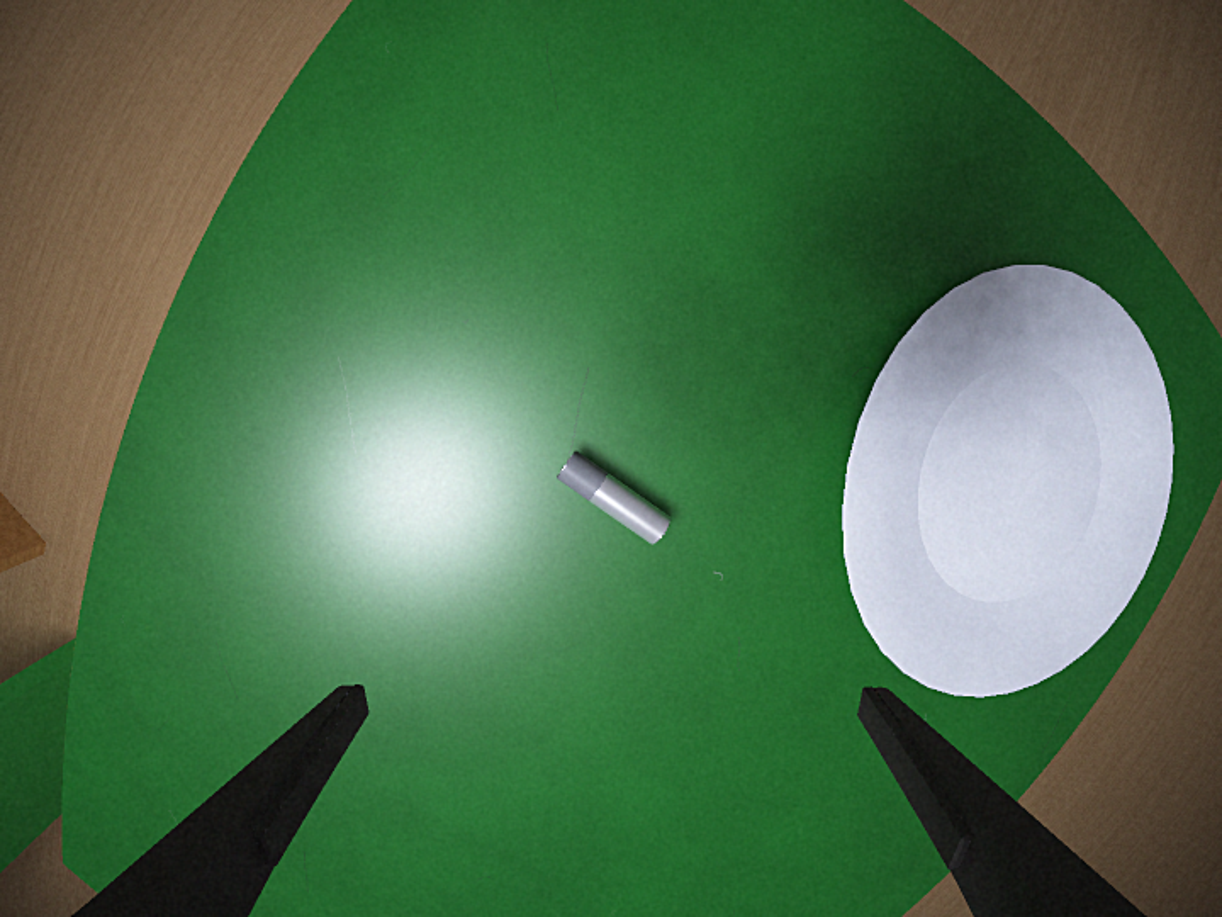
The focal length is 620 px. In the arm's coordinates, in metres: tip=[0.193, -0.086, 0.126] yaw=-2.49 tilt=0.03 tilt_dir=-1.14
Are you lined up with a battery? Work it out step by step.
Battery: pixel (615, 498)
Going straight down, the gripper lands at: (611, 500)
Error right in the picture ≈ 0.001 m
Error up in the picture ≈ 0.001 m
Picture right, in the arm's axes = (cos(yaw), sin(yaw)) = (cos(-2.49), sin(-2.49)) = (-0.795, -0.606)
Picture up, in the arm's axes = (-sin(yaw), cos(yaw)) = (0.606, -0.795)
Move = error right × picture right + error up × picture up = 0.001 × (-0.795, -0.606) + 0.001 × (0.606, -0.795) = (0.000, -0.001) m
New position = tip + move = (0.193, -0.086) + (0.000, -0.001) = (0.193, -0.087) m
Length of the move = √(0.000² + (-0.001)²) = 0.001 m
Lined up (within 0.02 m)? 0.001 < 0.02, so yes
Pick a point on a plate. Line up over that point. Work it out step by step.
Plate: pixel (1007, 481)
Going straight down, the gripper lands at: (611, 500)
Error right in the picture ≈ 0.194 m
Error up in the picture ≈ 0.004 m
Picture right, in the arm's axes = (cos(yaw), sin(yaw)) = (cos(-2.49), sin(-2.49)) = (-0.795, -0.606)
Picture up, in the arm's axes = (-sin(yaw), cos(yaw)) = (0.606, -0.795)
Move = error right × picture right + error up × picture up = 0.194 × (-0.795, -0.606) + 0.004 × (0.606, -0.795) = (-0.152, -0.121) m
New position = tip + move = (0.193, -0.086) + (-0.152, -0.121) = (0.041, -0.207) m
Length of the move = √((-0.152)² + (-0.121)²) = 0.194 m
Lined up before moving (within 0.02 m)? 0.194 ≥ 0.02, so no
